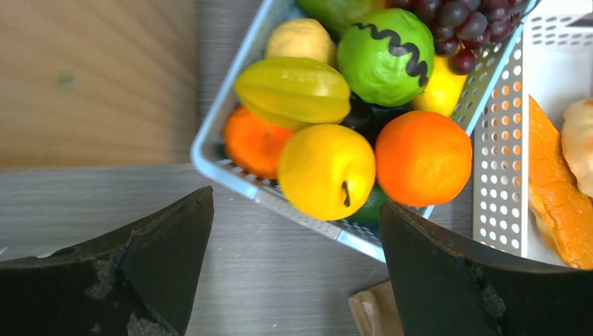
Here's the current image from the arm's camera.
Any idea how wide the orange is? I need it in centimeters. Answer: about 6.9 cm
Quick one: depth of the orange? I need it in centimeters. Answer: about 21.9 cm
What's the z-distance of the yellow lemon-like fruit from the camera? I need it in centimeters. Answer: about 22.2 cm
